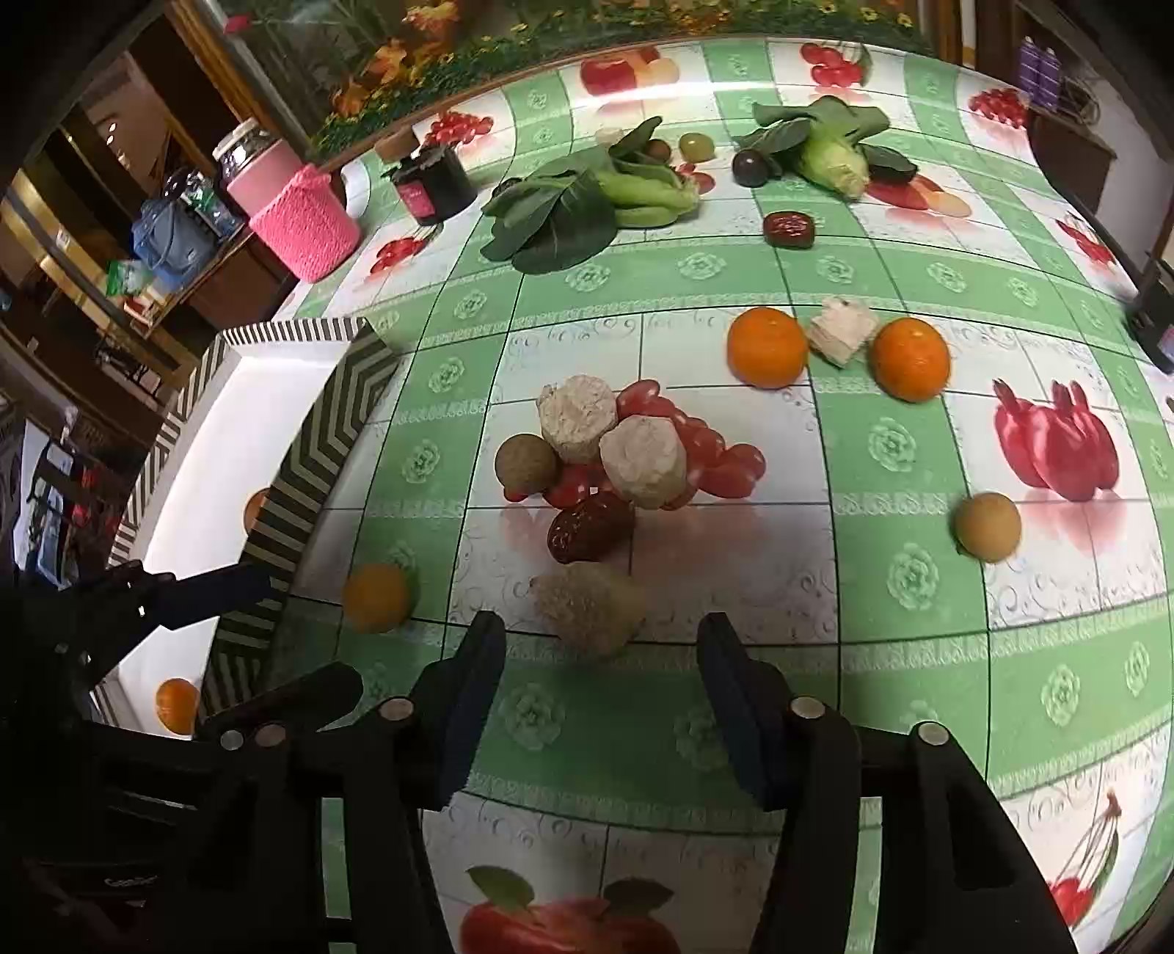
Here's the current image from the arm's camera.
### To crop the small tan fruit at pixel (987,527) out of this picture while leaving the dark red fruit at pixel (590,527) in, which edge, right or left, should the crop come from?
right

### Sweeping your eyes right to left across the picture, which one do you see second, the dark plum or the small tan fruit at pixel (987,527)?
the dark plum

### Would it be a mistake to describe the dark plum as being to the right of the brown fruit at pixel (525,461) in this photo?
no

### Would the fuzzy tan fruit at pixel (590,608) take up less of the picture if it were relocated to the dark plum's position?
yes

